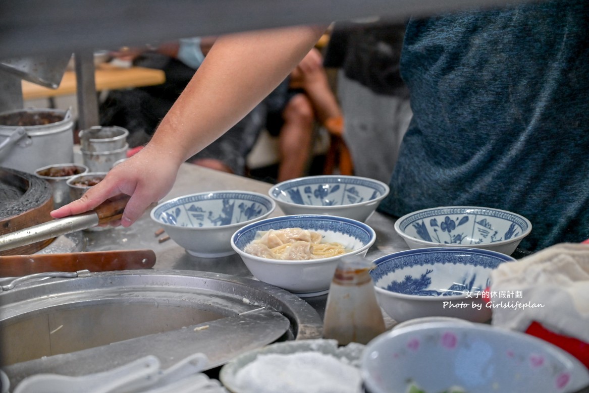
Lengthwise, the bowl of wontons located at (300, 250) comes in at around 0.170 m.
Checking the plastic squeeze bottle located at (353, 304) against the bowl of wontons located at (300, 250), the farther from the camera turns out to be the bowl of wontons.
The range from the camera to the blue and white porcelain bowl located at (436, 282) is 1.085 m.
